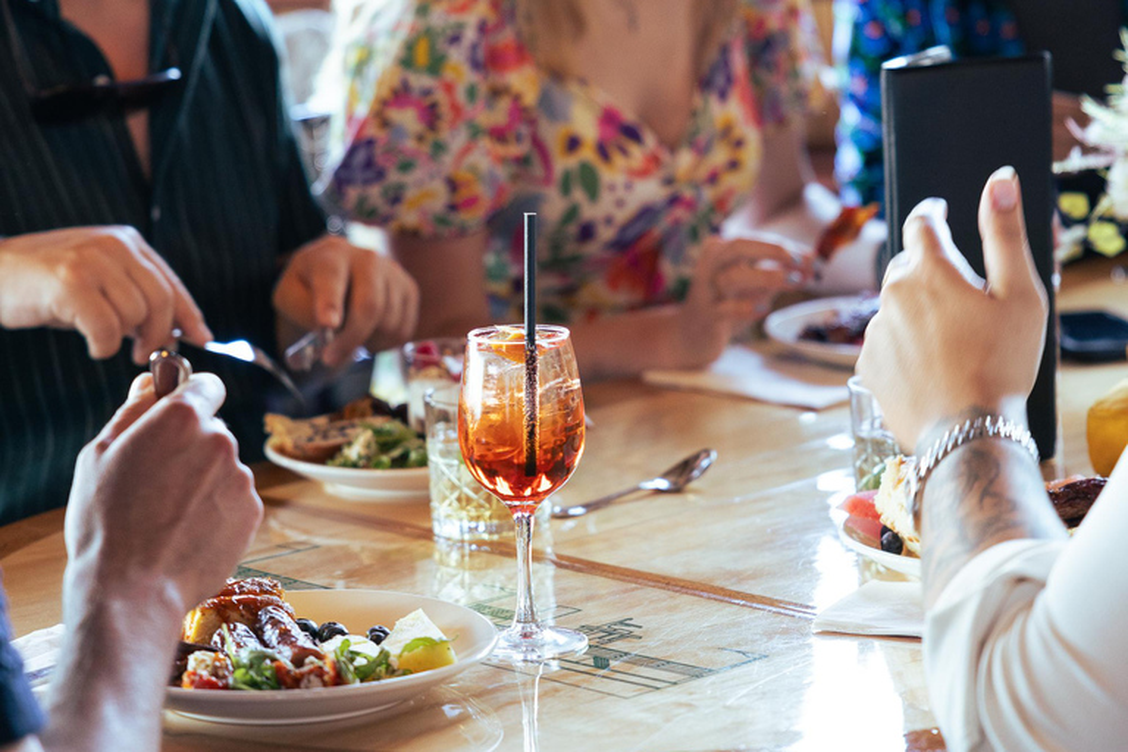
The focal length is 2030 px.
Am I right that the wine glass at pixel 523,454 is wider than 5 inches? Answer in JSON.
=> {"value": false}
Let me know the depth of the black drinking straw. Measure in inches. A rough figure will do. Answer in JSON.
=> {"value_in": 44}
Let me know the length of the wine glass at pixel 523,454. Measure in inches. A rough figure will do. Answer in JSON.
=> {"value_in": 7}
